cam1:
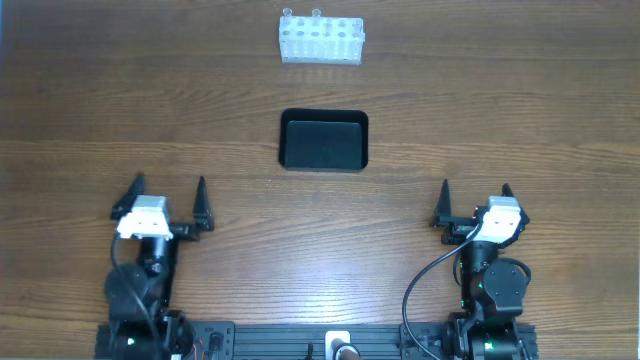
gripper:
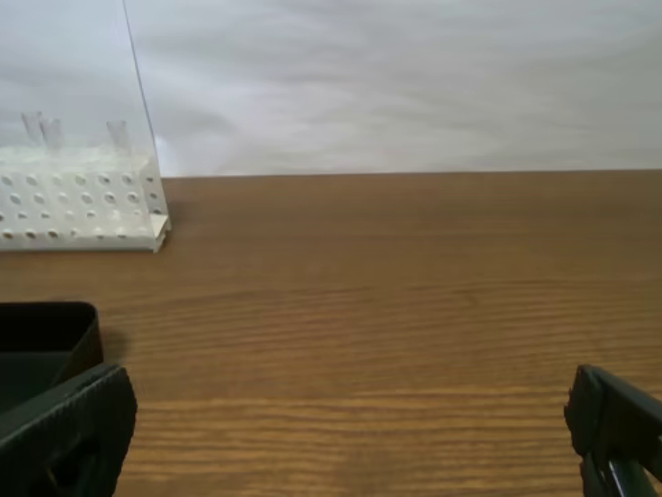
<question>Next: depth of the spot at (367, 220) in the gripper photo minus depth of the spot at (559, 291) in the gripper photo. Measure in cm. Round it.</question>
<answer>12</answer>
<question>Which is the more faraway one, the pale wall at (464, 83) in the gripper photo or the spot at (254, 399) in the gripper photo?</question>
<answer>pale wall at (464, 83) in the gripper photo</answer>
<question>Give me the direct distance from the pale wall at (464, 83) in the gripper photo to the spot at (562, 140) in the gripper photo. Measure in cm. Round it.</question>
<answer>17</answer>
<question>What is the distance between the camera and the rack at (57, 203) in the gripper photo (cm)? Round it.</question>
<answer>45</answer>
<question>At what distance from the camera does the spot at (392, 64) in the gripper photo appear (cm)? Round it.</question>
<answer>56</answer>
